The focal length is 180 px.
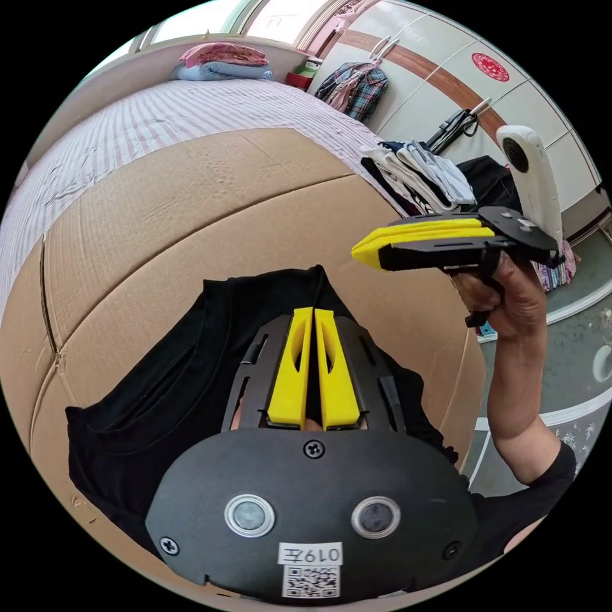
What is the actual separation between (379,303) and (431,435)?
0.25m

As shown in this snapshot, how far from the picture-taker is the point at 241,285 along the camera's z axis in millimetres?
182

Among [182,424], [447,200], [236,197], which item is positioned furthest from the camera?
[447,200]

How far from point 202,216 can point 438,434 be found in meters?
0.52

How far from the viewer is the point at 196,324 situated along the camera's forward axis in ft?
0.54

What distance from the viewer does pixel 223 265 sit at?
197mm

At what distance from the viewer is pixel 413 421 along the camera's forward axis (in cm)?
21.9

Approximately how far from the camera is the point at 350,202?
32.8 centimetres

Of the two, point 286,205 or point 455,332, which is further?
point 455,332

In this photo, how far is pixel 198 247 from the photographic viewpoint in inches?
7.46

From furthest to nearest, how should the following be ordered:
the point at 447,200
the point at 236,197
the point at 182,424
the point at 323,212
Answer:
the point at 447,200 > the point at 323,212 > the point at 236,197 > the point at 182,424

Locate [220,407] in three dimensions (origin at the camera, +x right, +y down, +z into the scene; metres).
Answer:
(-0.087, 0.094, 0.149)

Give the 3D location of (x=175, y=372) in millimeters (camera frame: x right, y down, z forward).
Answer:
(-131, 60, 142)

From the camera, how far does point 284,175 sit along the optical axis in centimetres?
28.2

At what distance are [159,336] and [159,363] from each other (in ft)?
0.09

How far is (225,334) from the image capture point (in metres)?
0.17

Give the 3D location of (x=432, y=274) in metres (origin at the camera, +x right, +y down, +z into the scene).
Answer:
(0.298, -0.089, 0.369)

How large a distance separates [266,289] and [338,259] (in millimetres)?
127

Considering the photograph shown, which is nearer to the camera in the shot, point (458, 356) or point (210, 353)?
point (210, 353)

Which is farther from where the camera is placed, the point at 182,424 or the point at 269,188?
the point at 269,188

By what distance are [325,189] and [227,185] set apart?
0.19 metres

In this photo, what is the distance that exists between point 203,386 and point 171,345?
0.170 ft

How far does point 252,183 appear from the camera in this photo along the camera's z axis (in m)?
0.25
